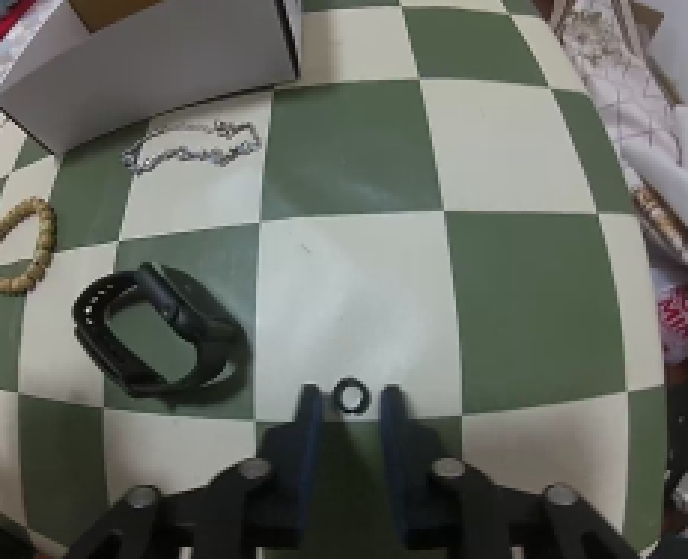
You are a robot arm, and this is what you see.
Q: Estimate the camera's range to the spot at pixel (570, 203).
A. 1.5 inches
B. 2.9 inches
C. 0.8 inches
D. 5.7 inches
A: D
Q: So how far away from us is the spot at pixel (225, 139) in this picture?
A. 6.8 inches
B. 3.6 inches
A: A
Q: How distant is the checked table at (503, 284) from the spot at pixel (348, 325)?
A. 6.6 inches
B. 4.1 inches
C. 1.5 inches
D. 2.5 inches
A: D
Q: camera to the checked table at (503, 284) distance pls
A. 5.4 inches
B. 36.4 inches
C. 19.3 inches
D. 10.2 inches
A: A
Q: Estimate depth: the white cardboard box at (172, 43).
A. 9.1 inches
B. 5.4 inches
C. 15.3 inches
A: B
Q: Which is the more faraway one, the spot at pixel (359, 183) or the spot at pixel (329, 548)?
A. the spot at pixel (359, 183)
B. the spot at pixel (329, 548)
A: A
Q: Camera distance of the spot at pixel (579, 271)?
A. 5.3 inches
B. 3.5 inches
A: A
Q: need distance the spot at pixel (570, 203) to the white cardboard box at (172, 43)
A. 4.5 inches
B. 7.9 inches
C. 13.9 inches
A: B
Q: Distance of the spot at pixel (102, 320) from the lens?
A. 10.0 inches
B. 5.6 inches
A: B
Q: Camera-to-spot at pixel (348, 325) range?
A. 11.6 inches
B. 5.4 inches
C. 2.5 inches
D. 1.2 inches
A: B
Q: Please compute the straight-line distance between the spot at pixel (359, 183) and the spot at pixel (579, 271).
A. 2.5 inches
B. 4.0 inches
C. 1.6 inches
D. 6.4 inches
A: B
